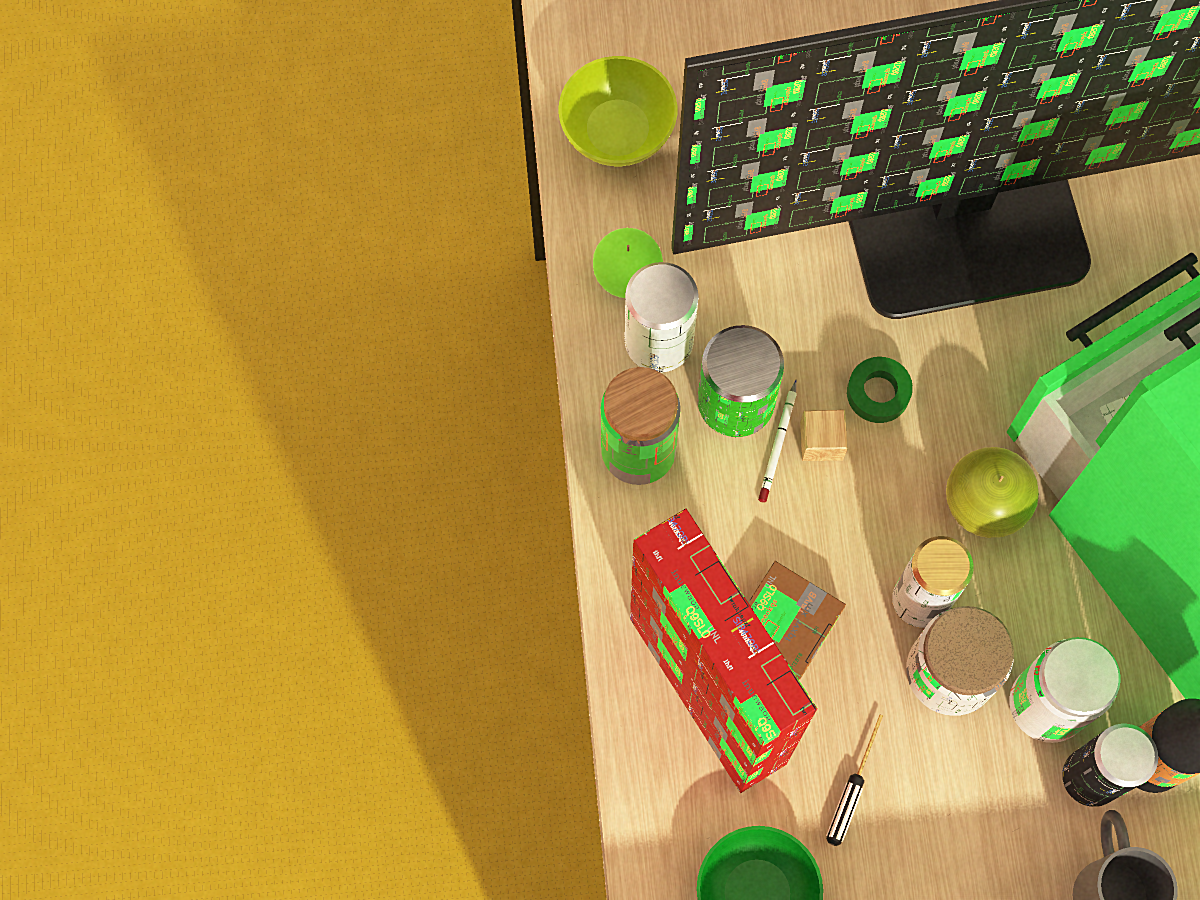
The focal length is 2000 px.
Across, is the can at (739, 380) bigger than 0.17 meters? Return a boolean. false
Calculate the distance from the jar at (960, 660) to the can at (739, 380). Round it. approx. 0.3 meters
